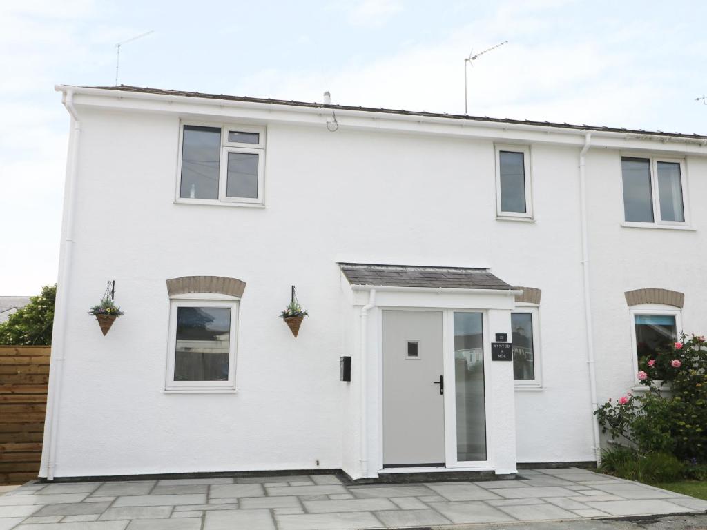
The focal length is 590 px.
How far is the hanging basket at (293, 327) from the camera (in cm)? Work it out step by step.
Endpoints: (294, 314), (294, 337)
Physical span ≈ 30.9 cm
Apparent span = 337 − 314 = 23 px
Depth = focal length × physical span / apparent span = 590 × 30.9 / 23 = 792.7 cm
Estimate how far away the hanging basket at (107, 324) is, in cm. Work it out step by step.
Endpoints: (103, 314), (103, 336)
Physical span ≈ 28.0 cm
Apparent span = 336 − 314 = 22 px
Depth = focal length × physical span / apparent span = 590 × 28.0 / 22 = 750.9 cm
